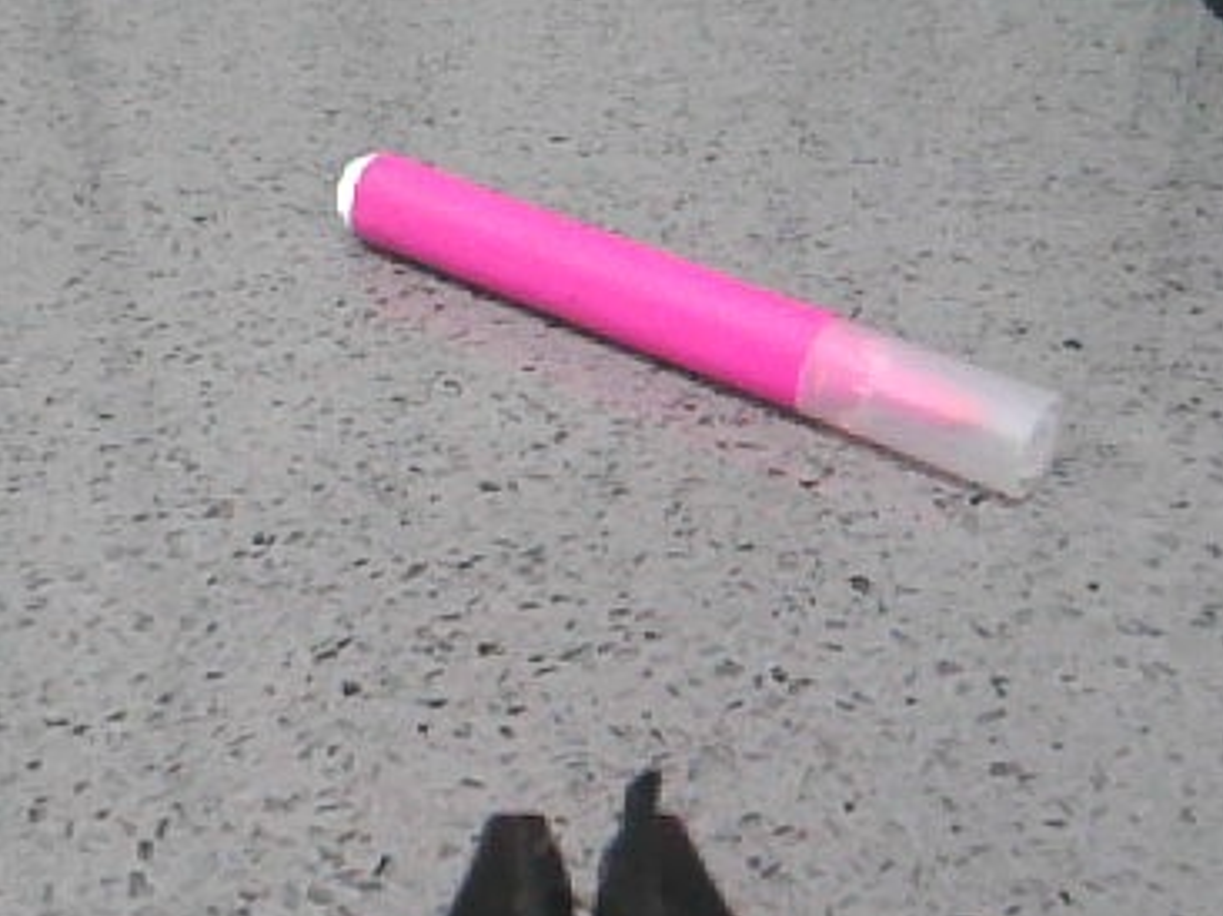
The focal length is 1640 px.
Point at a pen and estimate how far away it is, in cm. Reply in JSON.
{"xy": [867, 382], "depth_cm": 23.6}
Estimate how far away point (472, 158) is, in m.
0.326
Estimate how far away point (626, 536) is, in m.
0.225
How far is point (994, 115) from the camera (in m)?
0.337
